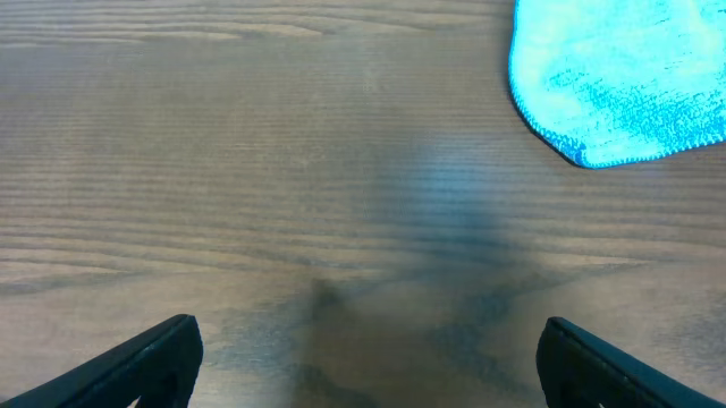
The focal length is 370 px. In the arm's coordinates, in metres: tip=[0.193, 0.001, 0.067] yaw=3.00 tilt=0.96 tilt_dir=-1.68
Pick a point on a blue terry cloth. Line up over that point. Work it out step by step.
Blue terry cloth: pixel (618, 61)
Where the gripper would land: (370, 365)
Error right in the image ~ 0.159 m
Error up in the image ~ 0.178 m
Image right, in the arm's axes = (cos(yaw), sin(yaw)) = (cos(3.00), sin(3.00)) = (-0.990, 0.141)
Image up, in the arm's axes = (-sin(yaw), cos(yaw)) = (-0.141, -0.990)
Move = error right * image right + error up * image up = 0.159 * (-0.990, 0.141) + 0.178 * (-0.141, -0.990) = (-0.183, -0.154) m
Target = tip + move = (0.193, 0.001) + (-0.183, -0.154) = (0.010, -0.153) m
Distance to move = sqrt((-0.183)**2 + (-0.154)**2) = 0.239 m
Lined up to begin with (within 0.02 m)? 0.239 >= 0.02, so no
